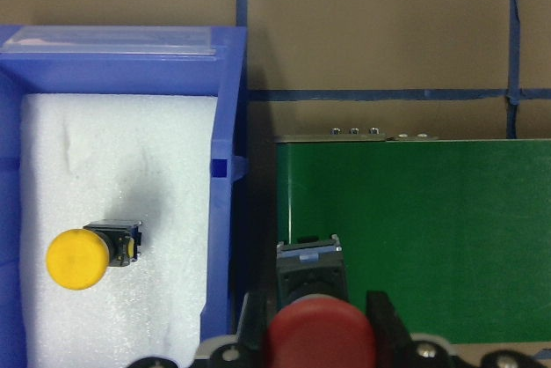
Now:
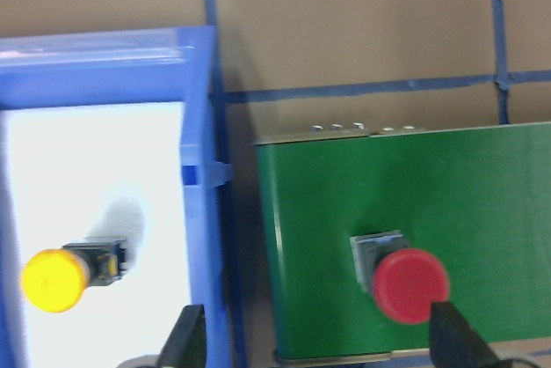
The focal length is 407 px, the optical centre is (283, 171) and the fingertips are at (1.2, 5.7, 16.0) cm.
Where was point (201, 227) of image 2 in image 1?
[224, 217]
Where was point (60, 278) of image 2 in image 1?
[83, 258]
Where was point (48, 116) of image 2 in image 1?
[78, 102]
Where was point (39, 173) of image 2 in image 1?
[64, 156]
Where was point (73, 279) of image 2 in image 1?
[96, 259]
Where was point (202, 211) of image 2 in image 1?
[227, 202]
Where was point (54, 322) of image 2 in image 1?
[71, 298]
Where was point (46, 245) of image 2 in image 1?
[68, 224]
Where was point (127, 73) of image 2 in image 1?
[162, 67]
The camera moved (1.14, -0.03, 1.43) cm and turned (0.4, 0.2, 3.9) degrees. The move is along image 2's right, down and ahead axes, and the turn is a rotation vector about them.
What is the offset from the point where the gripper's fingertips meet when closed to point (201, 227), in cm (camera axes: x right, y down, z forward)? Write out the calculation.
In image 1: (224, 217)
Lens distortion: small
With the camera's turn undone = (224, 217) rotated by (-0.4, -0.2, -3.9) degrees = (226, 224)
Parallax in x = 226 - 201 = 25 px
Pixels from centre = 226 - 283 = -57 px
Depth = (focal length * move right - pixels from centre * move ahead) / parallax = (407 * 1.14 - (-57) * 1.43) / 25 = (463.98 - (-81.51)) / 25 = 545.49 / 25 = 21.8 cm
Right of the camera = (x - centre x) * depth / focal length = (201 - 283) * 21.8 / 407 = -4.4 cm
Down from the camera = (y - centre y) * depth / focal length = (227 - 171) * 21.8 / 407 = 3.0 cm
Offset = (right, down, depth) - fingertips = (-4.4, 3.0, 21.8) - (1.2, 5.7, 16.0) = (-5.6, -2.7, 5.8) cm
Between the fingers? no
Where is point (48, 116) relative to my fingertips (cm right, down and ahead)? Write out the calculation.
In image 1: (78, 102)
Lens distortion: small
With the camera's turn undone = (78, 102) rotated by (-0.4, -0.2, -3.9) degrees = (72, 119)
Parallax in x = 72 - 48 = 24 px
Pixels from centre = 72 - 283 = -211 px
Depth = (focal length * move right - pixels from centre * move ahead) / parallax = (407 * 1.14 - (-211) * 1.43) / 24 = (463.98 - (-301.73)) / 24 = 765.71 / 24 = 31.9 cm
Right of the camera = (x - centre x) * depth / focal length = (48 - 283) * 31.9 / 407 = -18.4 cm
Down from the camera = (y - centre y) * depth / focal length = (116 - 171) * 31.9 / 407 = -4.3 cm
Offset = (right, down, depth) - fingertips = (-18.4, -4.3, 31.9) - (1.2, 5.7, 16.0) = (-19.6, -10.0, 15.9) cm
Between the fingers? no
